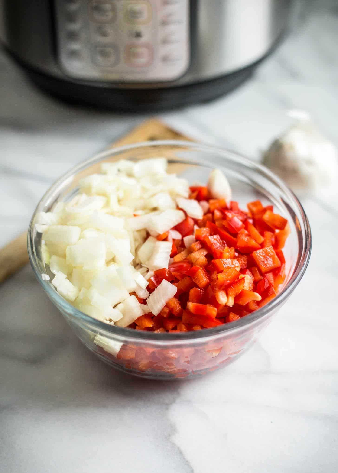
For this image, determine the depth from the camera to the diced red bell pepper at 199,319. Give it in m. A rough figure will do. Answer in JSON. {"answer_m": 0.41}
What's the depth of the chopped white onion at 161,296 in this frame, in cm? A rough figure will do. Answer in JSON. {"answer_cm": 42}
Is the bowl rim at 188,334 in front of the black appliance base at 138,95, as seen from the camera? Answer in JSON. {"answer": true}
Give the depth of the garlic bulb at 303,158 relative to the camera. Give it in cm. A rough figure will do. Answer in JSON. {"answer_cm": 55}
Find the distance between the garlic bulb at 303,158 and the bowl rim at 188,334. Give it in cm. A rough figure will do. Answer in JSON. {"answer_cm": 22}
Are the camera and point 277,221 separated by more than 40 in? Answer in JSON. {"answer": false}
